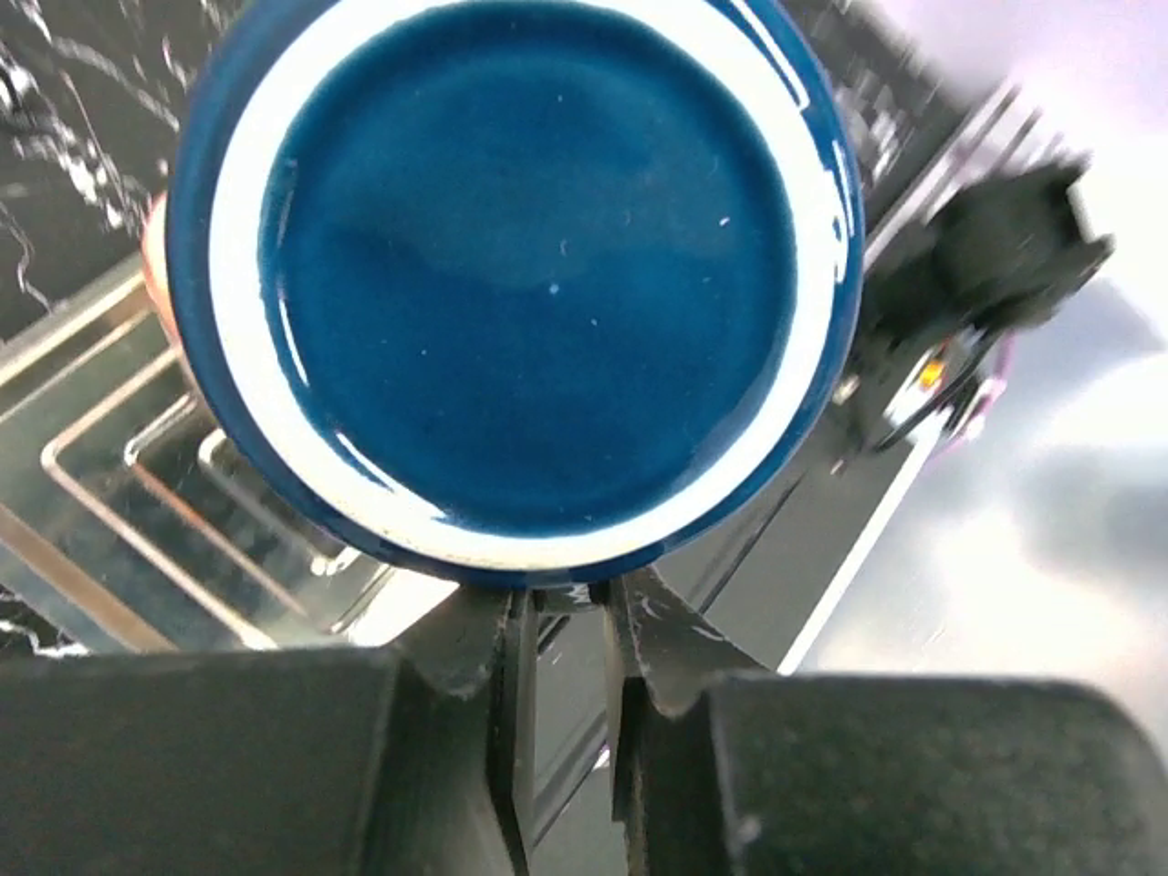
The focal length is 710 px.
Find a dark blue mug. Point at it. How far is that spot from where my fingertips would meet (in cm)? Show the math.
Where the fingertips would meet: at (577, 537), depth ≈ 14.9 cm
Dark blue mug: at (513, 260), depth ≈ 8.9 cm
Forward = object depth - fingertip depth = 8.9 - 14.9 = -6.0 cm
Right of the fingertips ≈ -0.7 cm
Down from the fingertips ≈ -4.3 cm
Distance = √(forward² + right² + down²) = √((-6.0)² + (-0.7)² + (-4.3)²) = 7.4 cm
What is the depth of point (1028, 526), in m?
0.527
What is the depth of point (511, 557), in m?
0.096
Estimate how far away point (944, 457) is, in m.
0.513
